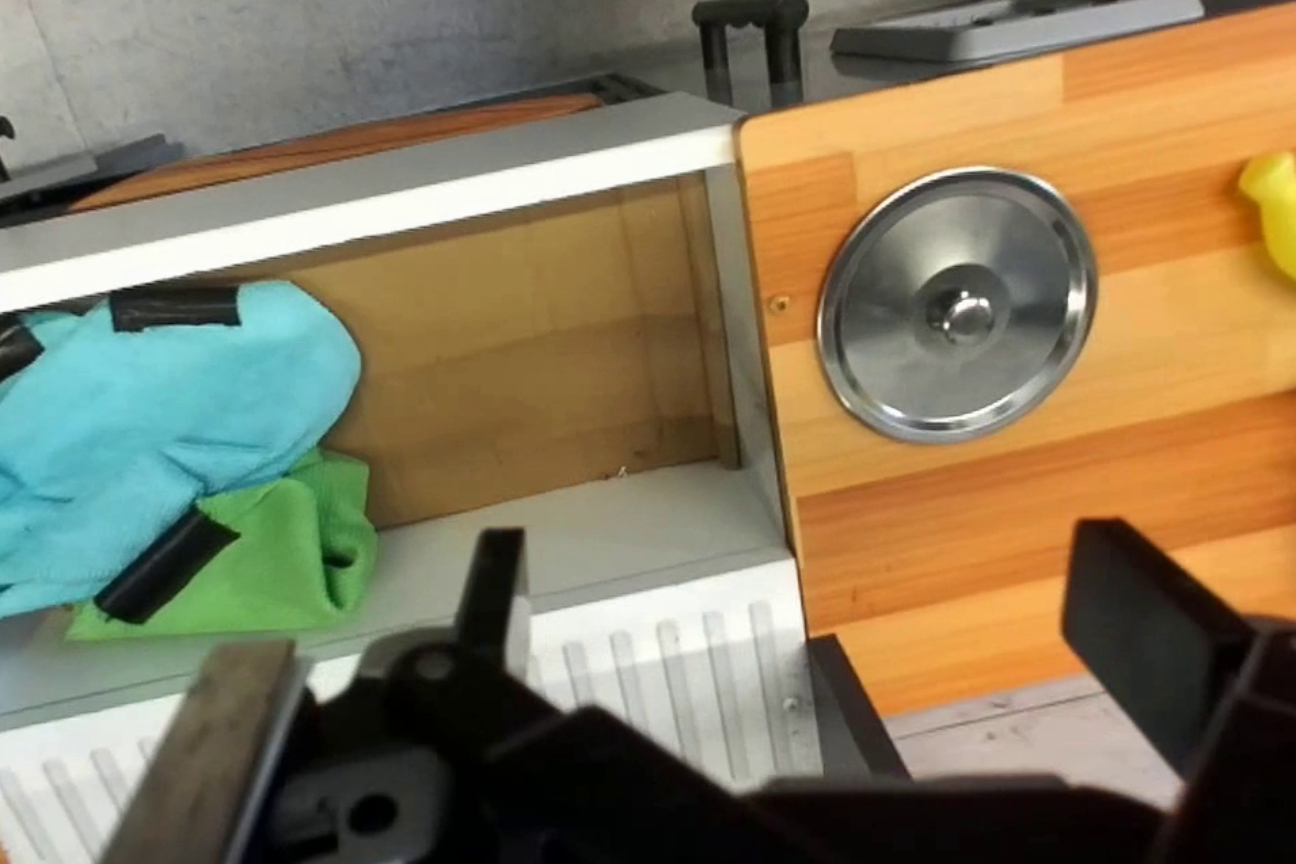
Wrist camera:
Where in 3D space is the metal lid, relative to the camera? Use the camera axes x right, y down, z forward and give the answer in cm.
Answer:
11.4, -5.6, 34.1
